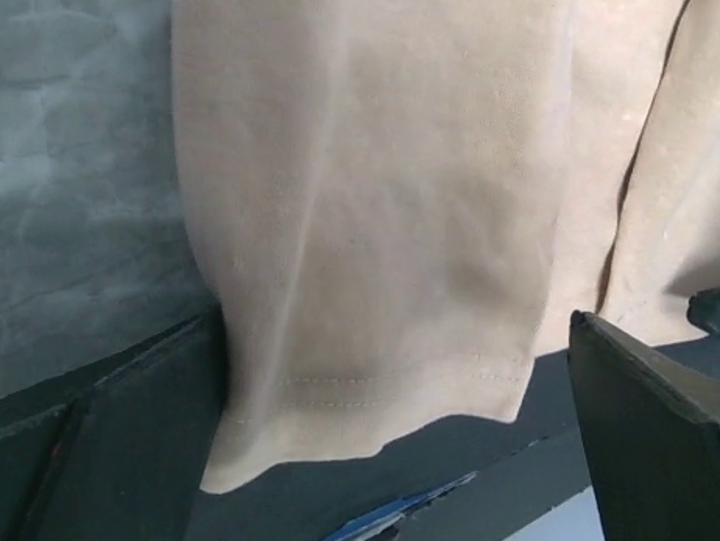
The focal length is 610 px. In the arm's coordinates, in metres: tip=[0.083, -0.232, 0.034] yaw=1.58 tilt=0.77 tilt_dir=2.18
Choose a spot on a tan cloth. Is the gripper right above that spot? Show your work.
Tan cloth: at (471, 89)
Where the gripper would land: (361, 293)
Offset right in the picture ≈ 0.036 m
Offset up in the picture ≈ 0.049 m
Picture right, in the arm's axes = (cos(yaw), sin(yaw)) = (cos(1.58), sin(1.58)) = (-0.009, 1.000)
Picture up, in the arm's axes = (-sin(yaw), cos(yaw)) = (-1.000, -0.009)
Move = offset right × picture right + offset up × picture up = 0.036 × (-0.009, 1.000) + 0.049 × (-1.000, -0.009) = (-0.049, 0.036) m
Target = tip + move = (0.083, -0.232) + (-0.049, 0.036) = (0.034, -0.196) m
Length of the move = √((-0.049)² + 0.036²) = 0.061 m
Lined up (within 0.02 m)? 0.061 ≥ 0.02, so no
